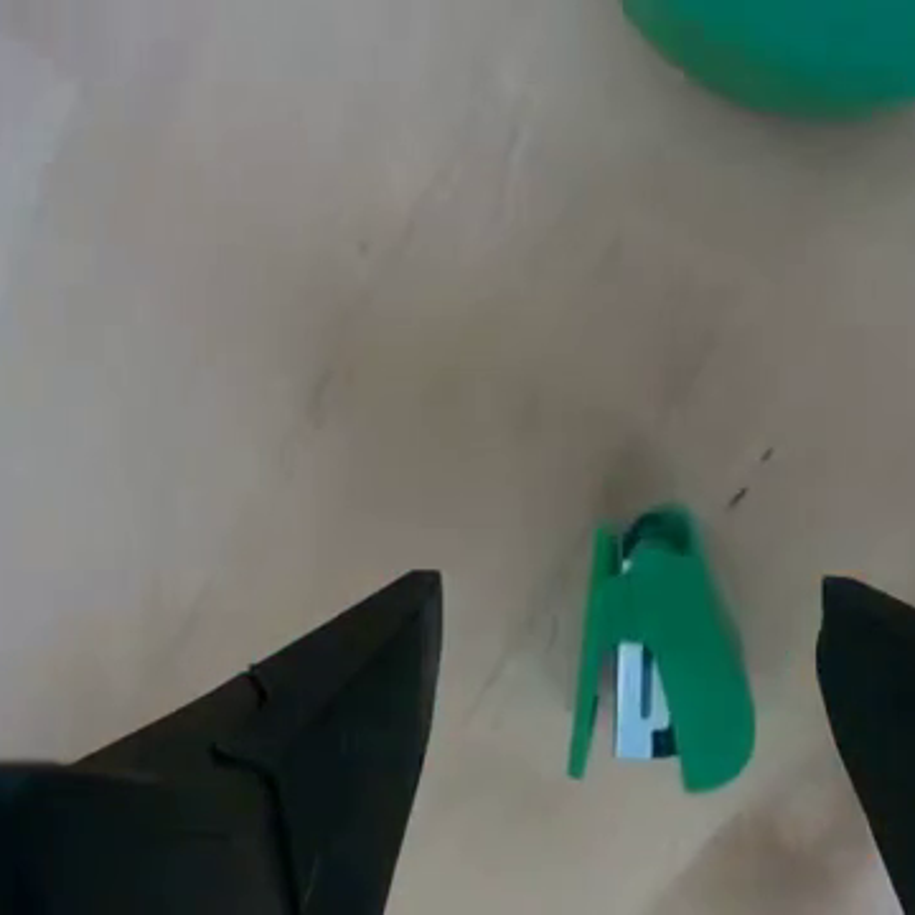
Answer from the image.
Stretching a string straight from the camera to each, which of the green tape @ (845, 39) or the small green stapler @ (657, 687) needs less string?
Answer:
the green tape
With x increasing toward the image's left edge, which of the small green stapler @ (657, 687) or the green tape @ (845, 39) has the larger x?
Answer:
the small green stapler
Would someone who claims the small green stapler @ (657, 687) lies left of the image centre be mistaken?
Answer:
yes
If a point cloud filter discards everything beyond a cutoff distance, which of the small green stapler @ (657, 687) or the green tape @ (845, 39) could survive while the other is cut?
Answer:
the green tape
If the arm reached for the image centre instead of the green tape @ (845, 39), which way would it need to shift to reach the green tape @ (845, 39), left or right?
Answer:
right
